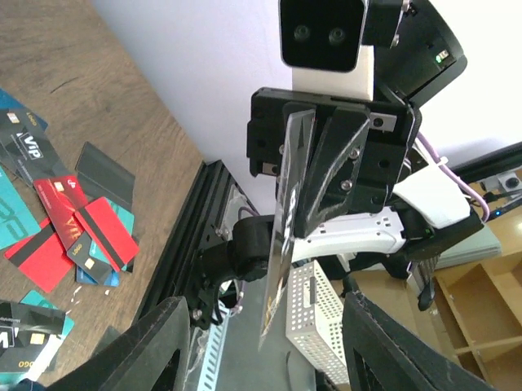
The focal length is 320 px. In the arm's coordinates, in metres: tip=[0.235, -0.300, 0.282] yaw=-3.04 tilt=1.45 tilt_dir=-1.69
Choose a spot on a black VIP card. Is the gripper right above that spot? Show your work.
Black VIP card: pixel (35, 159)
Spot straight below the gripper: (266, 314)
Offset right in the picture ≈ -0.045 m
Offset up in the picture ≈ 0.244 m
Picture right, in the arm's axes = (cos(yaw), sin(yaw)) = (cos(-3.04), sin(-3.04)) = (-0.995, -0.101)
Picture up, in the arm's axes = (-sin(yaw), cos(yaw)) = (0.101, -0.995)
Move = offset right × picture right + offset up × picture up = -0.045 × (-0.995, -0.101) + 0.244 × (0.101, -0.995) = (0.069, -0.238) m
New position = tip + move = (0.235, -0.300) + (0.069, -0.238) = (0.304, -0.538) m
Distance to move = √(0.069² + (-0.238)²) = 0.248 m
Lined up (within 0.02 m)? 0.248 ≥ 0.02, so no
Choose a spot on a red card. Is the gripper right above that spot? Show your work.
Red card: pixel (96, 217)
Spot straight below the gripper: (266, 314)
Offset right in the picture ≈ 0.047 m, after correcting for the viewing angle (in raw pixels, the point is left of the landing spot)
Offset up in the picture ≈ 0.234 m
Picture right, in the arm's axes = (cos(yaw), sin(yaw)) = (cos(-3.04), sin(-3.04)) = (-0.995, -0.101)
Picture up, in the arm's axes = (-sin(yaw), cos(yaw)) = (0.101, -0.995)
Move = offset right × picture right + offset up × picture up = 0.047 × (-0.995, -0.101) + 0.234 × (0.101, -0.995) = (-0.023, -0.238) m
New position = tip + move = (0.235, -0.300) + (-0.023, -0.238) = (0.212, -0.538) m
Distance to move = √((-0.023)² + (-0.238)²) = 0.239 m
Lined up (within 0.02 m)? 0.239 ≥ 0.02, so no
